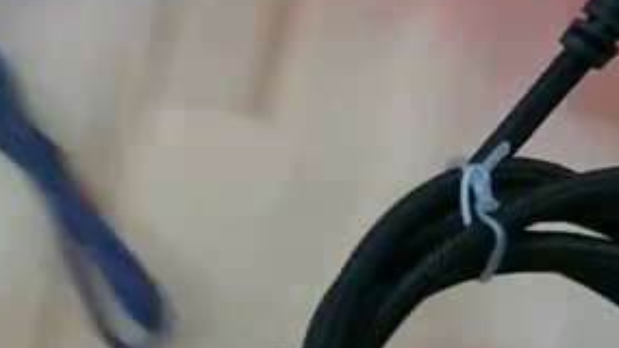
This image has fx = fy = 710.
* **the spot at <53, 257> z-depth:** 22.9 cm
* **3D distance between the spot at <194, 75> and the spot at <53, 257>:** 7.8 cm
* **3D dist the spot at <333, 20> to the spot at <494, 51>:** 5.2 cm
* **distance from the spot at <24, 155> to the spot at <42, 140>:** 0.8 cm
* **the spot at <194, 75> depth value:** 24.4 cm
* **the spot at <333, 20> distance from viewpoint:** 24.1 cm
